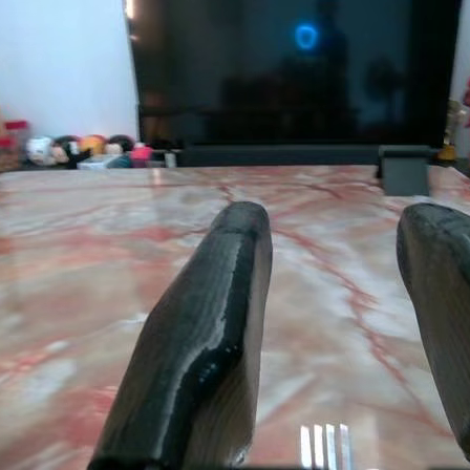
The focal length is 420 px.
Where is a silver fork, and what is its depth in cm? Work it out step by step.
Pixel: (325, 450)
Endpoints: (300, 452), (350, 452)
Apparent size = 350 - 300 = 50 px
True size: about 2.4 cm
Distance = focal length * true size / apparent size = 420 * 2.4 / 50 = 20.2 cm
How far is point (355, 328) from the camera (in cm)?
29.7
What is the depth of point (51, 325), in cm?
31.1
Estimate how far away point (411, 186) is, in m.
0.602
